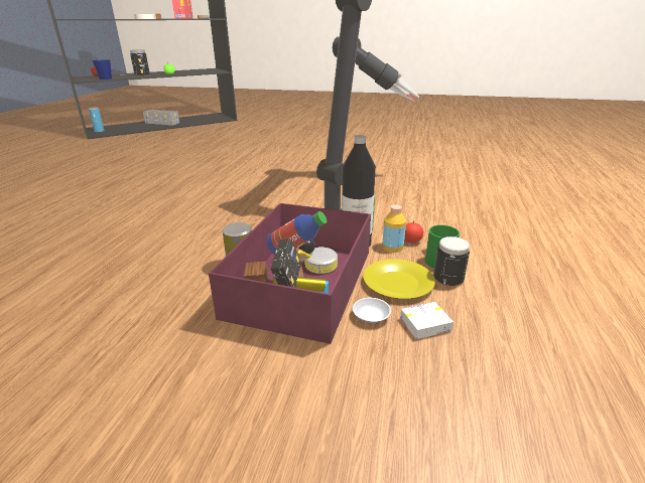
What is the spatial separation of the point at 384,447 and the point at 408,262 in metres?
0.527

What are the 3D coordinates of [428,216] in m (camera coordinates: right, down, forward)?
(0.351, -0.081, 1.341)

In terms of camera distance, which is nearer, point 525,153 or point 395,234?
point 395,234

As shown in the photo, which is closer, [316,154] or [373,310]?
[373,310]

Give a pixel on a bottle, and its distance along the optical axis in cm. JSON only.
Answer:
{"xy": [359, 180], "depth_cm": 104.9}

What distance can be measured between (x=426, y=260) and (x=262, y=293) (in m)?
0.482

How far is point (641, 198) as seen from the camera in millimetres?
1467

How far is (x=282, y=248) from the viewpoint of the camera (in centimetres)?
82.8

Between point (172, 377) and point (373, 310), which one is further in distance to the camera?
point (373, 310)

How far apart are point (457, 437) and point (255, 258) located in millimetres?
606

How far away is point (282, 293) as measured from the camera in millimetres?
792

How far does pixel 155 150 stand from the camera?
6.719 ft

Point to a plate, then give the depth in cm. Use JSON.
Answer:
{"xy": [399, 278], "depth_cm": 101.6}

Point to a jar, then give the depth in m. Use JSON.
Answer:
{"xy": [452, 261], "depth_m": 0.954}

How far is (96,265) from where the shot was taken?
3.561 feet

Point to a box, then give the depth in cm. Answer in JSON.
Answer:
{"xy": [286, 264], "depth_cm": 80.4}

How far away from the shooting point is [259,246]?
40.93 inches

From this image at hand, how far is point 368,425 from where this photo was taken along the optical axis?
0.652 metres

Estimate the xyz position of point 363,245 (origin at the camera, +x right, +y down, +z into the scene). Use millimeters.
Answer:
(103, 9, 1027)

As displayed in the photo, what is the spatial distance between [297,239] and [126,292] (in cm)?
44.0

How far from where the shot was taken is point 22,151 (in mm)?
2044
